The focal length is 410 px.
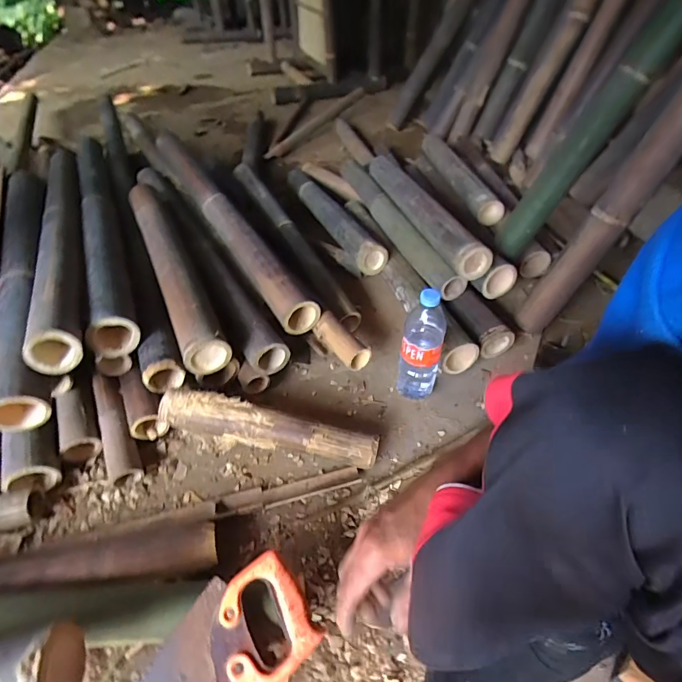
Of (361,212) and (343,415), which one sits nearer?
(343,415)

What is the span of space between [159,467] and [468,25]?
1327mm

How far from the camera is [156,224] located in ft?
2.867

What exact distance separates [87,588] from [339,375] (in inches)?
19.56

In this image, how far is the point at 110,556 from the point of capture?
20.71 inches

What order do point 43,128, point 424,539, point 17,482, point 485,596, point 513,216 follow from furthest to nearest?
1. point 43,128
2. point 513,216
3. point 17,482
4. point 424,539
5. point 485,596

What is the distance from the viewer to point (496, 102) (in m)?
1.187

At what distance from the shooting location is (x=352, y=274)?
100.6cm

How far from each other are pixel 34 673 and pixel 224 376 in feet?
1.562

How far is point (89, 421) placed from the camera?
2.293 ft

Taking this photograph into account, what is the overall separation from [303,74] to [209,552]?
8.226 ft

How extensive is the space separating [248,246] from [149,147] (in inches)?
32.32

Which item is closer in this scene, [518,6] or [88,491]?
[88,491]

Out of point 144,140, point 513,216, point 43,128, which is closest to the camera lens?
point 513,216

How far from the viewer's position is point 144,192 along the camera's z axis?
0.981m

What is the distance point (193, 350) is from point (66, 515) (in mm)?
309

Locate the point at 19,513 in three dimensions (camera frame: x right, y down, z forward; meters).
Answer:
(-0.458, 0.245, 0.590)

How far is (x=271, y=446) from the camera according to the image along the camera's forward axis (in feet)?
2.166

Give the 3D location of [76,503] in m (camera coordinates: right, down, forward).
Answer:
(-0.406, 0.250, 0.636)

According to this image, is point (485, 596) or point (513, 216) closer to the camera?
point (485, 596)

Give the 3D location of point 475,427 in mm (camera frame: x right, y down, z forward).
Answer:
(233, 150, 720)

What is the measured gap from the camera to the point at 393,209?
0.996 m

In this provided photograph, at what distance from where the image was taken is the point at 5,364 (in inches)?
24.20
